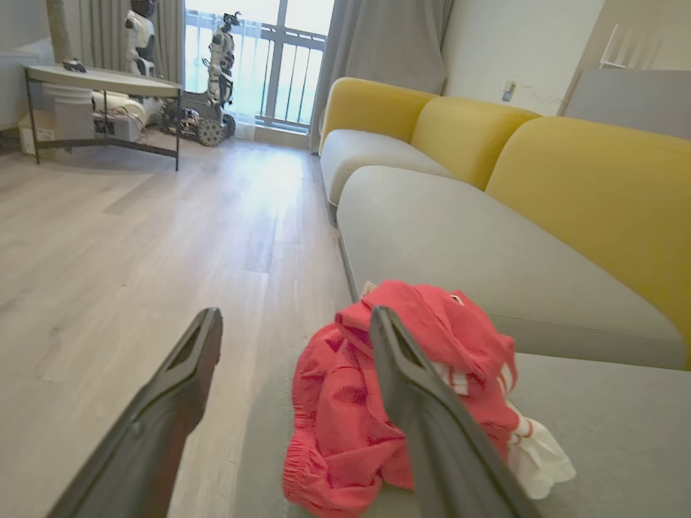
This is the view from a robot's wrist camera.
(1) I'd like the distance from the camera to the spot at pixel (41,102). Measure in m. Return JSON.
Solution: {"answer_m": 1.71}
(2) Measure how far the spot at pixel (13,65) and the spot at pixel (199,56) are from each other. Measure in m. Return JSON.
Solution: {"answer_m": 1.79}
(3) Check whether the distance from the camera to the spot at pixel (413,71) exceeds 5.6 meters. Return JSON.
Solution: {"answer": false}
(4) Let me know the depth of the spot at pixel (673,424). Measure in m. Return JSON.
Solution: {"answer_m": 0.47}
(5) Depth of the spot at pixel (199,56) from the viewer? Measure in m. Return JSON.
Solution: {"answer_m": 3.15}
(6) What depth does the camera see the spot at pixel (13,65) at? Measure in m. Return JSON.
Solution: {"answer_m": 1.61}
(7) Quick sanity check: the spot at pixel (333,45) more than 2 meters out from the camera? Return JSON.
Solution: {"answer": true}
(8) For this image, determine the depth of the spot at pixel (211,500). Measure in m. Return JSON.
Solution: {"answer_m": 0.59}
